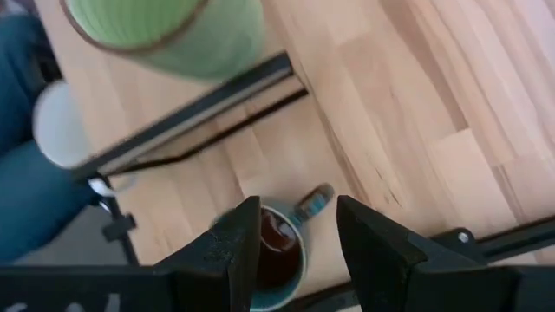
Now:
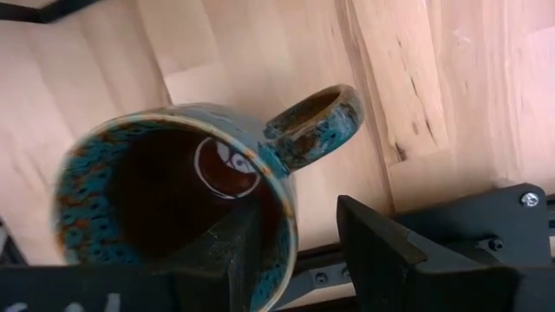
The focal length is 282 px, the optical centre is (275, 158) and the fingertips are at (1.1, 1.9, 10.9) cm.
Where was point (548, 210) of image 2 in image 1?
[480, 245]
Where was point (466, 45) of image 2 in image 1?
[404, 151]
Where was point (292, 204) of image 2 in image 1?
[305, 240]
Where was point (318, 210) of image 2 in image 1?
[331, 262]
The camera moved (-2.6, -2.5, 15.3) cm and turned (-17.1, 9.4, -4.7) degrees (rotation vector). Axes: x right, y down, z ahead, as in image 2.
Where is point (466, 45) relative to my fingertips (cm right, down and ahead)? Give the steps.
Match in image 1: (404, 151)
Lens distortion: small
Corrected for the turn = (404, 151) rotated by (17.1, -9.4, 4.7) degrees = (359, 75)
Parallax in x = 359 - 466 = -107 px
Pixels from centre = 359 - 275 = 84 px
Depth = (focal length × move right - pixels from centre × move ahead) / parallax = (282 × (-2.6) - 84 × 15.3) / (-107) = (-733.2 - 1285.2) / (-107) = -2018.4 / (-107) = 18.9 cm
Right of the camera ≈ 12.9 cm
Down from the camera ≈ -7.7 cm
Offset = (right, down, depth) - fingertips = (12.9, -7.7, 18.9) - (1.1, 1.9, 10.9) = (11.8, -9.6, 8.0) cm
If I closed now, would that point be between the fingertips? no
